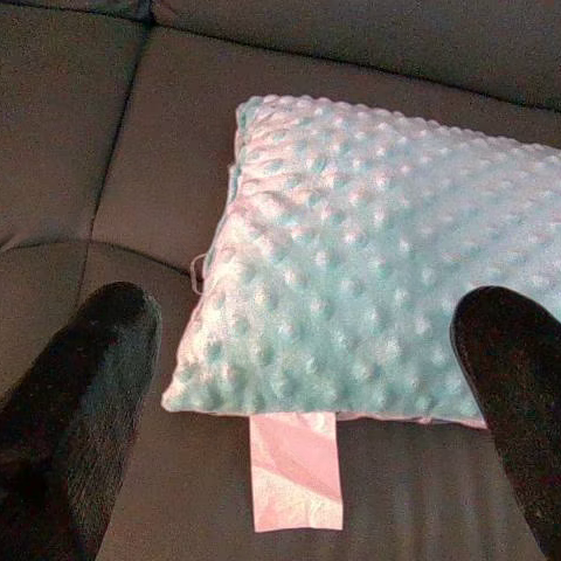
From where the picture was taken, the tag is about 24.0 centimeters away.
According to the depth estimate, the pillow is 24.8 centimeters from the camera.
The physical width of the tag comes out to 4.6 centimeters.
